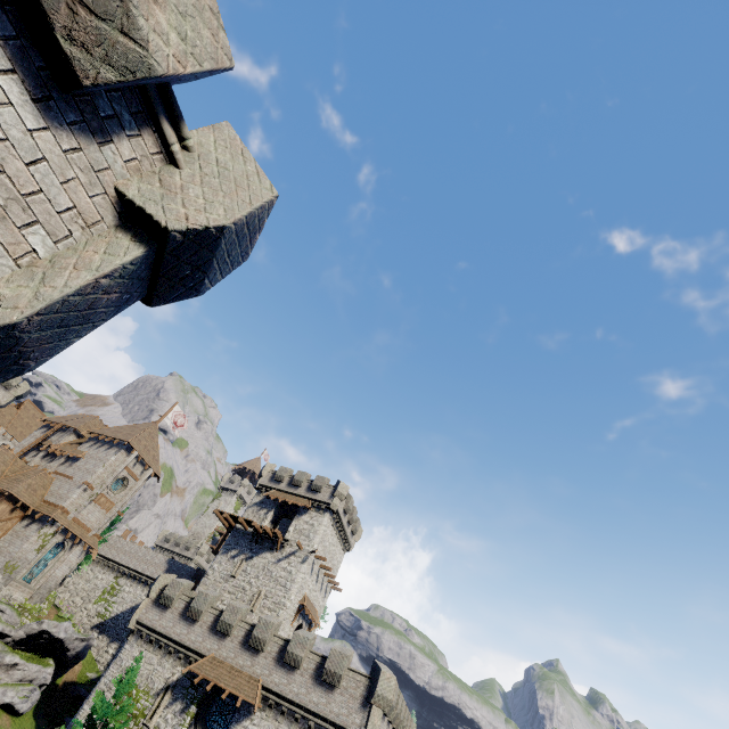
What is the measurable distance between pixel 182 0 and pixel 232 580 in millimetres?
42551

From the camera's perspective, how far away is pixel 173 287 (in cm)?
447

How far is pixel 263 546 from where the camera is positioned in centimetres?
3831

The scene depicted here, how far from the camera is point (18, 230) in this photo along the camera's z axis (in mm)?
2889

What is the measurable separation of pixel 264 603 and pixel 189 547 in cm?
4246

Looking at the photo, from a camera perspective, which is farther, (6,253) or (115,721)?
(115,721)

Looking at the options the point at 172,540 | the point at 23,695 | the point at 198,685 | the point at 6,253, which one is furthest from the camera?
the point at 172,540

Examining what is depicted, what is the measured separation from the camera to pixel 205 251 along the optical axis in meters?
4.24

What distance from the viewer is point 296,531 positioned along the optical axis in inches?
1537

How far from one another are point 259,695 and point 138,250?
31003mm

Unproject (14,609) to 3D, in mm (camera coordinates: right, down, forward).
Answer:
(-29669, 20792, 30875)

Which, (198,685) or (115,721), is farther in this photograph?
(198,685)

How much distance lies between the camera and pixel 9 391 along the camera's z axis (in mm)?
46906

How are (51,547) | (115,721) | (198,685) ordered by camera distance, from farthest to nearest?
(51,547) → (198,685) → (115,721)

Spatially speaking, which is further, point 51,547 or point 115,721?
point 51,547

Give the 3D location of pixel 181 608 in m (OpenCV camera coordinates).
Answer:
(-14.70, 19.65, 29.31)

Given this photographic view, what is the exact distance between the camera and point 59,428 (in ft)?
147

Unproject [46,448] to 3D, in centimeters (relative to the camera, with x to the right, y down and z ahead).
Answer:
(-3658, 962, 4188)

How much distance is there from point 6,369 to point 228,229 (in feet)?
7.96

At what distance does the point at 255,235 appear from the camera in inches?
207

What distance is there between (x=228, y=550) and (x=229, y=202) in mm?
42479

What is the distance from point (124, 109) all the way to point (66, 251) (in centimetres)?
154

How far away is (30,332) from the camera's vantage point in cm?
295
